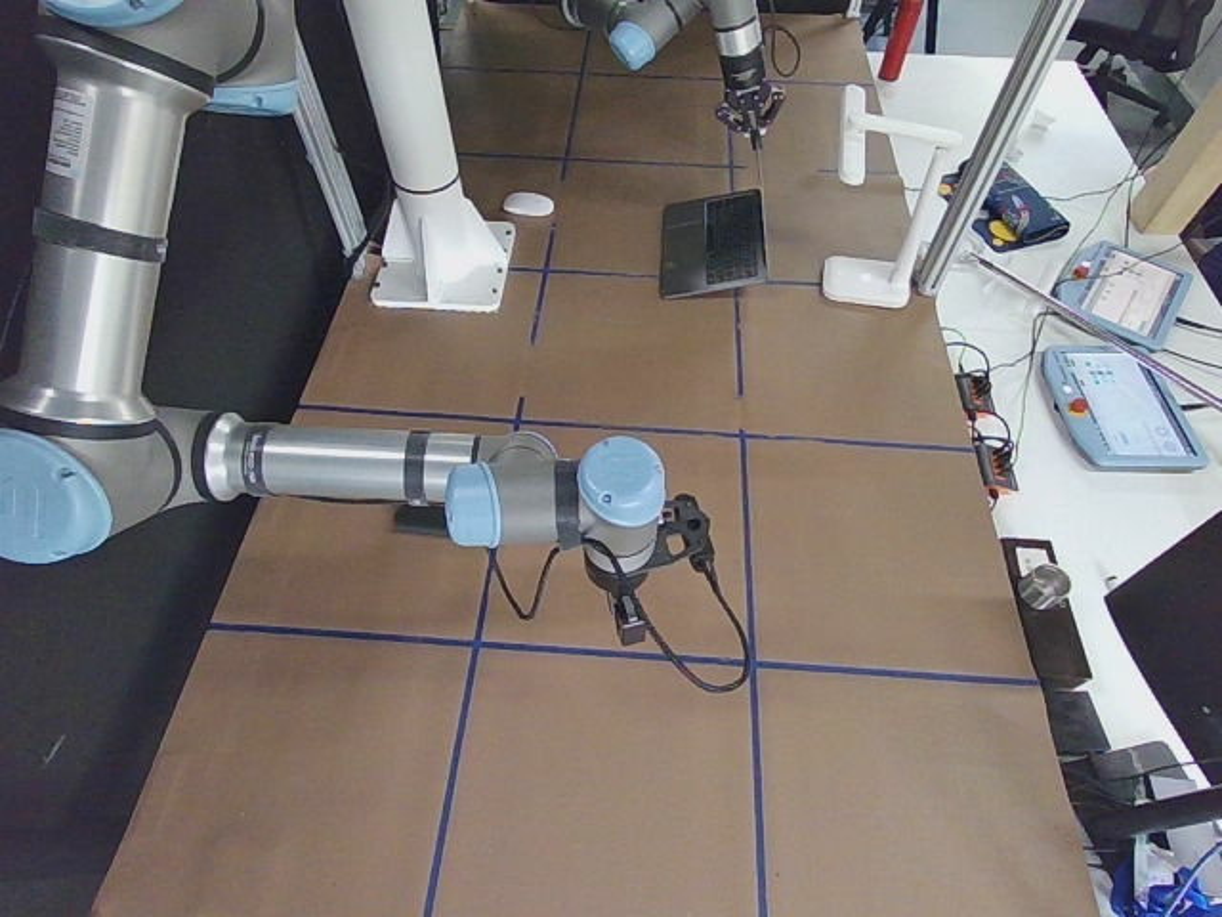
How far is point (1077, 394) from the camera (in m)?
1.392
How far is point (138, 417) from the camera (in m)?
0.605
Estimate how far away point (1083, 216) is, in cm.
175.5
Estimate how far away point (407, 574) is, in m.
1.088
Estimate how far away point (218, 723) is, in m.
0.964
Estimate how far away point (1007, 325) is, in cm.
153.5
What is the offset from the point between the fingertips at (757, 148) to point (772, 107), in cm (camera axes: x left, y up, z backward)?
-0.9, 3.5, 8.6
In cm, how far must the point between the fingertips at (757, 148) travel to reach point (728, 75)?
16.8
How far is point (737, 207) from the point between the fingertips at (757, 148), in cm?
20.5
